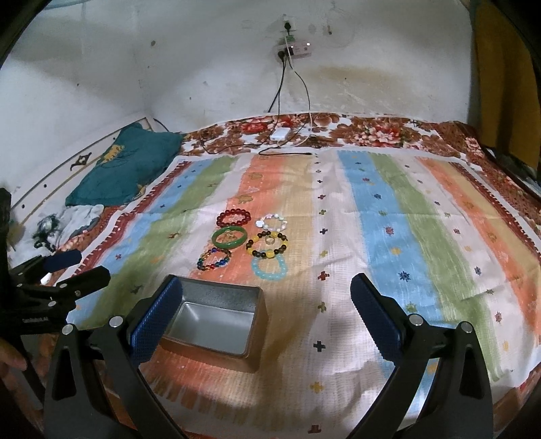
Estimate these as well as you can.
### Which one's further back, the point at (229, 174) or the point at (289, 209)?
the point at (229, 174)

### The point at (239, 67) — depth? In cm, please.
around 87.9 cm

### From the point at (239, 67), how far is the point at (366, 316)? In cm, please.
around 119.8 cm

